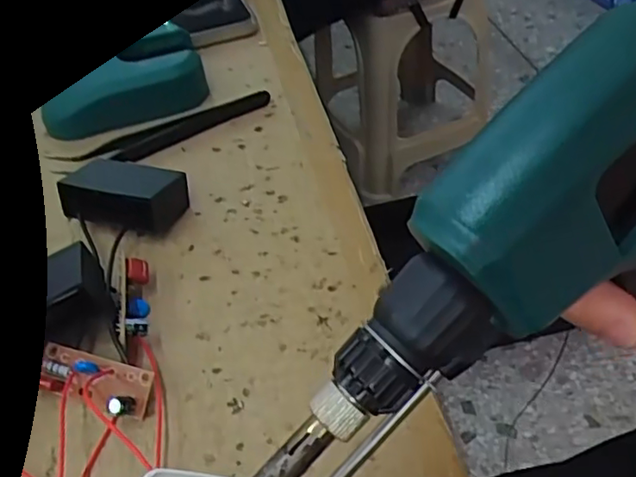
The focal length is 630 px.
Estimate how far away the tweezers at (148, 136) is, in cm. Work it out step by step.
Opposite edges: (61, 160), (270, 96)
True span across the line of sight ≈ 11.5 cm
Span in pixels = √((270 - 61)² + (160 - 96)²) = 219 px
Depth = focal length · true span / span in pixels = 630 · 11.5 / 219 = 33.1 cm
